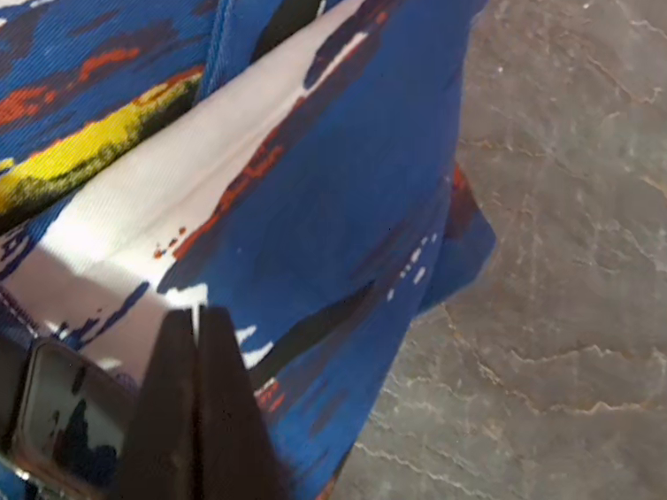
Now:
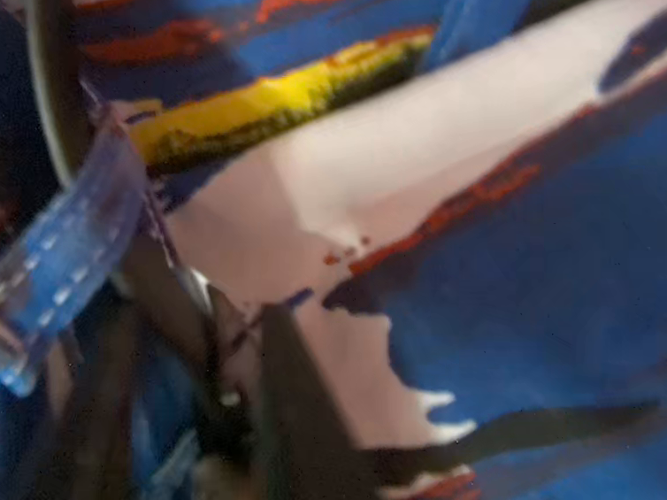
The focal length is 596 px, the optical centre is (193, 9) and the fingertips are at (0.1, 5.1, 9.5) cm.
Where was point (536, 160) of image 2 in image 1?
[279, 142]
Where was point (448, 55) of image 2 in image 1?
[215, 83]
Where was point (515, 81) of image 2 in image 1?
[258, 92]
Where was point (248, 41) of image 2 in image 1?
[75, 96]
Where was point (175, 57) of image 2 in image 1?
[21, 119]
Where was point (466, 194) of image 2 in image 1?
[241, 176]
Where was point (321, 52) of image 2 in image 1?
[130, 96]
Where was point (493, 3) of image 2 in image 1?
[237, 44]
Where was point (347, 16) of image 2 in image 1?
[144, 67]
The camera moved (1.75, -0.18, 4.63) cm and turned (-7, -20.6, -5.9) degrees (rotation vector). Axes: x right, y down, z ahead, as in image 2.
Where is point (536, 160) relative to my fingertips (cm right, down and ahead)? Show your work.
Match in image 1: (279, 142)
Lens distortion: small, but non-square pixels can throw off triangulation
Depth ≈ 12.1 cm
Right of the camera ≈ 7.0 cm
Down from the camera ≈ 2.9 cm
Offset = (right, down, depth) - fingertips = (7.0, 2.9, 12.1) - (0.1, 5.1, 9.5) = (6.9, -2.2, 2.6) cm
If I closed now, would that point be between the fingertips? no
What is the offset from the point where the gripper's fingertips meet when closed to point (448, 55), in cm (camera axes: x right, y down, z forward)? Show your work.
Match in image 1: (215, 83)
Lens distortion: small, but non-square pixels can throw off triangulation
Depth ≈ 13.0 cm
Right of the camera = (x - centre x) × depth / focal length = (448 - 193) × 13.0 / 596 = 5.6 cm
Down from the camera = (y - centre y) × depth / focal length = (55 - 9) × 13.0 / 596 = 1.0 cm
Offset = (right, down, depth) - fingertips = (5.6, 1.0, 13.0) - (0.1, 5.1, 9.5) = (5.5, -4.1, 3.5) cm
If I closed now, would that point be between the fingertips? no
